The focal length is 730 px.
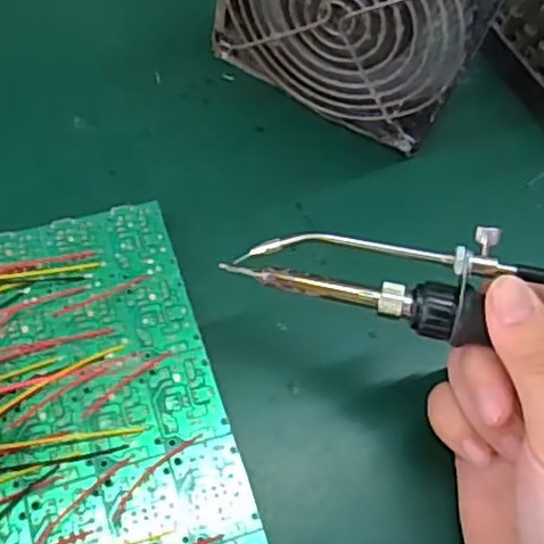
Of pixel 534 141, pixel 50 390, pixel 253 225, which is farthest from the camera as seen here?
pixel 534 141

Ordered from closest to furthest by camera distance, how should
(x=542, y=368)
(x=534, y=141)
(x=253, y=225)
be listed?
(x=542, y=368) → (x=253, y=225) → (x=534, y=141)

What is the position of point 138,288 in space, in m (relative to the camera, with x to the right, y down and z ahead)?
(-0.055, 0.007, 0.294)

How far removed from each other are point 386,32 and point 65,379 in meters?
0.20

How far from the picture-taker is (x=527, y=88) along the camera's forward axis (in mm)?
385

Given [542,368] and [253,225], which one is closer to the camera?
[542,368]

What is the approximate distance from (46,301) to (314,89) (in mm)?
167

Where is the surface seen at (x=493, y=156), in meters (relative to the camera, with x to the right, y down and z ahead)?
(0.111, -0.059, 0.371)

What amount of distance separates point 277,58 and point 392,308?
15.7 centimetres

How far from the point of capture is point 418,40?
0.998 feet

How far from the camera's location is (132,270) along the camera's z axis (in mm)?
297

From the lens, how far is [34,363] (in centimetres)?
27.3

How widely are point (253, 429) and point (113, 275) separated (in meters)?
0.08

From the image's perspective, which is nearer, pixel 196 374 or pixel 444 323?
pixel 444 323

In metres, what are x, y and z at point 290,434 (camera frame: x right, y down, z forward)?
(0.007, 0.064, 0.295)

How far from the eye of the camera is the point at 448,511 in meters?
0.28

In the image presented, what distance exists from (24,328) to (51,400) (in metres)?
0.03

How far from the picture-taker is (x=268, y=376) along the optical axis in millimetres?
303

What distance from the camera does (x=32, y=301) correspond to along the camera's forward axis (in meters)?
0.28

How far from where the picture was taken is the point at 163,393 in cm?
27.8

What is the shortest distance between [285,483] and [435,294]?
0.315 ft

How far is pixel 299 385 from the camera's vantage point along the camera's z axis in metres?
0.30

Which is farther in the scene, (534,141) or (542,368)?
(534,141)
